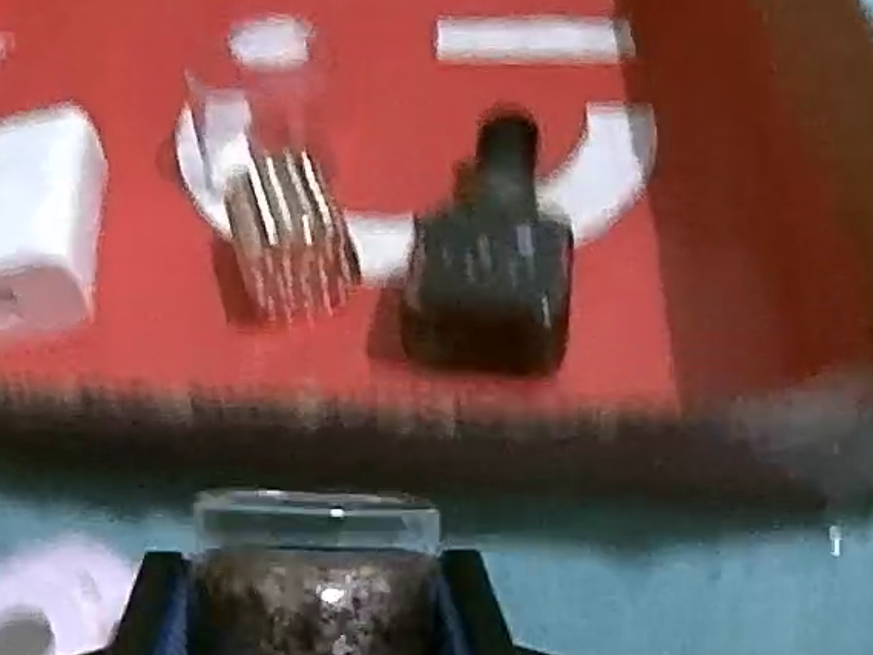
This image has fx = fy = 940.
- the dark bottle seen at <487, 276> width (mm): 33
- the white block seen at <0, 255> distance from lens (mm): 201
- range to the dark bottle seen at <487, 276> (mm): 182
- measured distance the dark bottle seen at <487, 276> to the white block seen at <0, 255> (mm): 105
